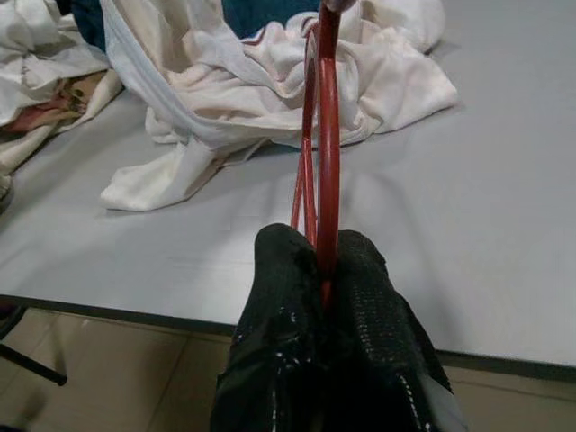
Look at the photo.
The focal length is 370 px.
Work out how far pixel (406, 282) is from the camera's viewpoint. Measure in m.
Approximately 0.190 meters.
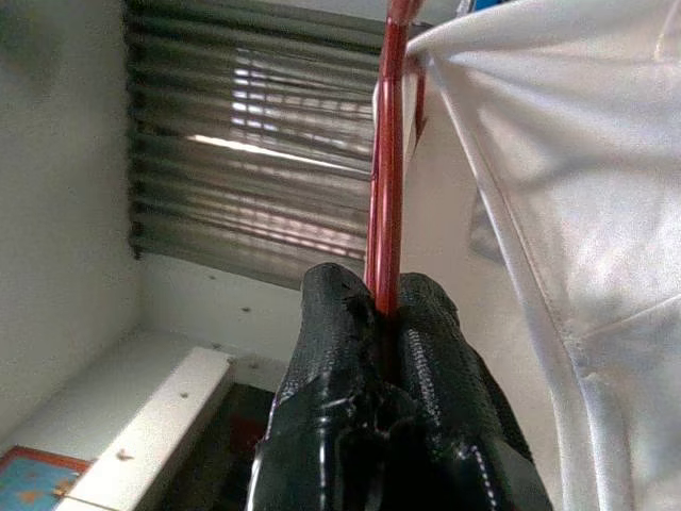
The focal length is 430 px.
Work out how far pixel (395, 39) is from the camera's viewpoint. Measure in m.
Approximately 0.091 meters.
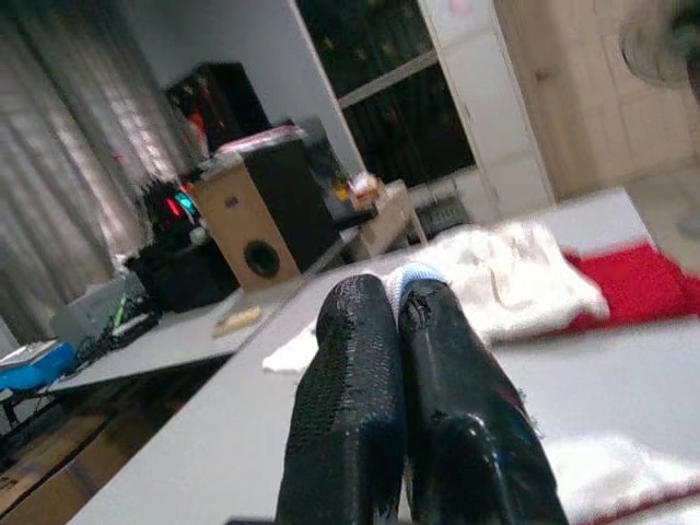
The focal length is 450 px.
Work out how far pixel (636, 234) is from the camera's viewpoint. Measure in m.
Approximately 0.639 meters.
